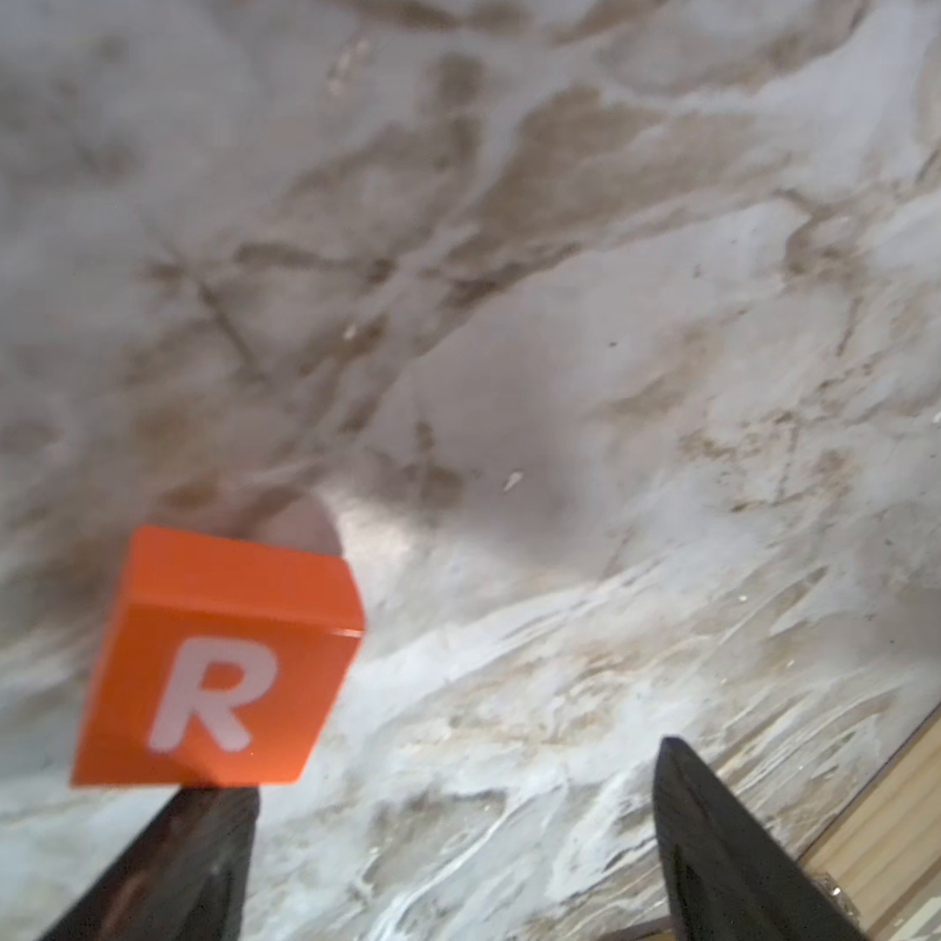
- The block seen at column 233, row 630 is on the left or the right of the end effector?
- left
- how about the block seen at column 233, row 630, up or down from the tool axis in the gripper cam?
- up
